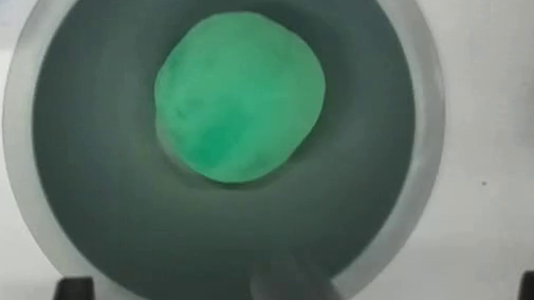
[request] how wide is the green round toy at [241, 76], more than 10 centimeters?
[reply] nope
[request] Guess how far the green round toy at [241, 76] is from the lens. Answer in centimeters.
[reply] approximately 30.6 centimeters
